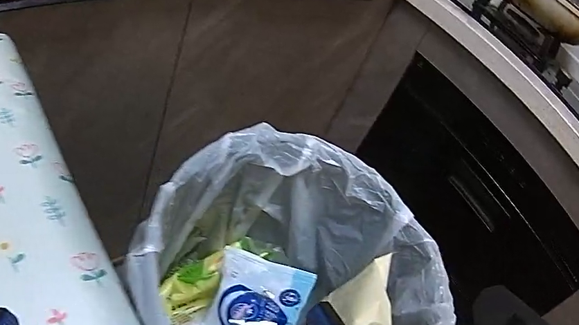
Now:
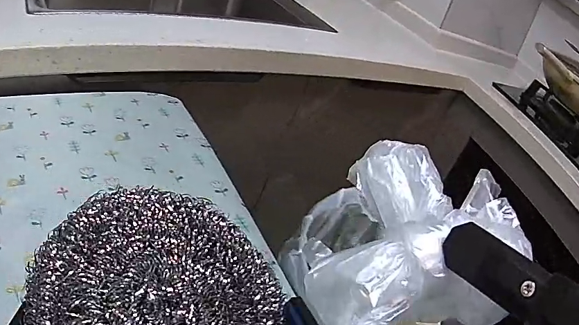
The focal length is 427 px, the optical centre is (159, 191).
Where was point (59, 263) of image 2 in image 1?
moved
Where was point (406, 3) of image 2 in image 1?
out of view
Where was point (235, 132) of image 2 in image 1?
[105, 65]
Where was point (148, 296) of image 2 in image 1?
moved
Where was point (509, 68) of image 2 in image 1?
out of view
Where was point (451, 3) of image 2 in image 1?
out of view
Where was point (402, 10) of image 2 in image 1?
out of view
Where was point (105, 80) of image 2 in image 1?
out of view
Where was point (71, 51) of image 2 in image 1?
out of view
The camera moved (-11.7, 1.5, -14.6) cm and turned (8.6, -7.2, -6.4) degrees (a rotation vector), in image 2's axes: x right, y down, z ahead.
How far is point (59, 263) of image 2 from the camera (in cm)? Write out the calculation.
Same point in image 1: it moved, so can't triangulate
Estimated depth ≈ 10.0 cm
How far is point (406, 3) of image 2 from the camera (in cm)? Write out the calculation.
Same point in image 1: out of view, so can't triangulate
Estimated depth ≈ 94.2 cm
